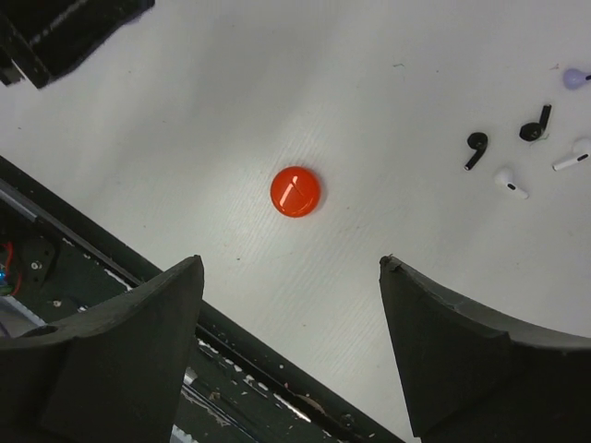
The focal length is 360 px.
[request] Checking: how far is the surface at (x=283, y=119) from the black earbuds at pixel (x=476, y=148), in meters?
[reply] 0.177m.
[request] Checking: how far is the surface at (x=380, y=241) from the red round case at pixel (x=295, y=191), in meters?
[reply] 0.094m.
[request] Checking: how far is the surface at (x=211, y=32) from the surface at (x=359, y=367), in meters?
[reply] 0.371m.
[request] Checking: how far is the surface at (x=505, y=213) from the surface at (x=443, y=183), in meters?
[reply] 0.059m.
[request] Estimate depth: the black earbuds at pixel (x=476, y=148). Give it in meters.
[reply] 0.309m.
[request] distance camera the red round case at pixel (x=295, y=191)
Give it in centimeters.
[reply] 34.1cm.
